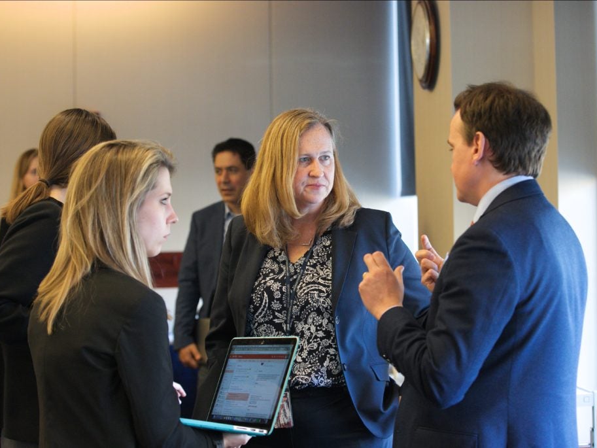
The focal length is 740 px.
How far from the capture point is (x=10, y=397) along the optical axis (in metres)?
1.86

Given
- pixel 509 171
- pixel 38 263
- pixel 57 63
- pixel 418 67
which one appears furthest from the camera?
pixel 57 63

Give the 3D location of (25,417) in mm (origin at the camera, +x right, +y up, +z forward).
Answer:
(-673, -478, 1833)

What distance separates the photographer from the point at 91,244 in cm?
144

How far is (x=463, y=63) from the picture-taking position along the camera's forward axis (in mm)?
3534

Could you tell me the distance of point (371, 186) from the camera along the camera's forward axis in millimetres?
5321

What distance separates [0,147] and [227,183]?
6.86 feet

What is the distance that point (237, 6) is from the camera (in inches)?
207

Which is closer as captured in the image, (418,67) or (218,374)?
(218,374)

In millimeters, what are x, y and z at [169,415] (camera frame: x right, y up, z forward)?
(-248, -368, 1421)

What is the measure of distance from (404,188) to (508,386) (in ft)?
12.3

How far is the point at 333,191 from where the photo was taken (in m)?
2.27

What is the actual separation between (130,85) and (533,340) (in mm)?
4295

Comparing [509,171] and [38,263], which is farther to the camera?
[38,263]

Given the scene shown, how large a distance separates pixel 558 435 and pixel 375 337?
750mm

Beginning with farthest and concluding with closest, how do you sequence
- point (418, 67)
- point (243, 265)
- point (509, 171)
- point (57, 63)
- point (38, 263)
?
point (57, 63) > point (418, 67) > point (243, 265) > point (38, 263) > point (509, 171)

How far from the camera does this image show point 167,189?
1550mm

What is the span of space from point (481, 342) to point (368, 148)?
13.2 feet

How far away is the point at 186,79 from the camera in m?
5.23

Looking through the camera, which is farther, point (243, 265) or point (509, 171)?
point (243, 265)

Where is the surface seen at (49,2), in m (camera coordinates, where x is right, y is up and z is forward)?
(-1.73, 1.53, 5.15)

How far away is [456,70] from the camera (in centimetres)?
353

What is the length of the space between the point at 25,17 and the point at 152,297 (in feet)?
14.3
